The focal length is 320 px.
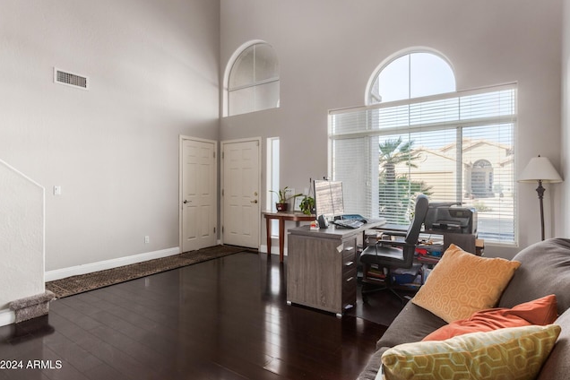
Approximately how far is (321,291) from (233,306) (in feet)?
2.97

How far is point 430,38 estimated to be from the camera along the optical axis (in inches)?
161

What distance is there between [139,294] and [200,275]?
880 millimetres

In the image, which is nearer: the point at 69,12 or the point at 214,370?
the point at 214,370

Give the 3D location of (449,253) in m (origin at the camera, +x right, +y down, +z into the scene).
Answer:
(1.05, 0.40, 2.02)

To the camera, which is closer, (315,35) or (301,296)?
(301,296)

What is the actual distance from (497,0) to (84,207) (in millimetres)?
5741

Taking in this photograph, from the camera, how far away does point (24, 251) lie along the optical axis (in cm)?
286

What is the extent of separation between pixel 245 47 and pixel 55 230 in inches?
170

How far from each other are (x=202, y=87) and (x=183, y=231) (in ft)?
8.71

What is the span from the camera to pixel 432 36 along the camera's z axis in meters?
4.07

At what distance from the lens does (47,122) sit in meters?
3.91

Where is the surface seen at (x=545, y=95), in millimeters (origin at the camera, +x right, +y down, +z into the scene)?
(2825, -1026, 3445)

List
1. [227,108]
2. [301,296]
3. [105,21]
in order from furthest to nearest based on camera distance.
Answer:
1. [227,108]
2. [105,21]
3. [301,296]

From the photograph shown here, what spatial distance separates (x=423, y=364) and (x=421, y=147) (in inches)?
153

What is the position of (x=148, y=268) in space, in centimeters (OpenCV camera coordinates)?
(-195, 112, 453)

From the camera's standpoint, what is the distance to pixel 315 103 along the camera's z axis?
198 inches

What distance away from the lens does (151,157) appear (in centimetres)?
509

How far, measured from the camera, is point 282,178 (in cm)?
541

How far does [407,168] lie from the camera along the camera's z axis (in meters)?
4.33

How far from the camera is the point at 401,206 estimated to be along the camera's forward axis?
437 cm

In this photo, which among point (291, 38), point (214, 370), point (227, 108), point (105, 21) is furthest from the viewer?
point (227, 108)

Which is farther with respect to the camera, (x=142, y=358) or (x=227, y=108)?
(x=227, y=108)
